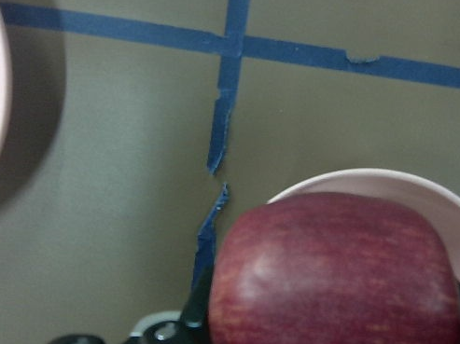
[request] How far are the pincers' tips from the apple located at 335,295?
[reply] 4.6 cm
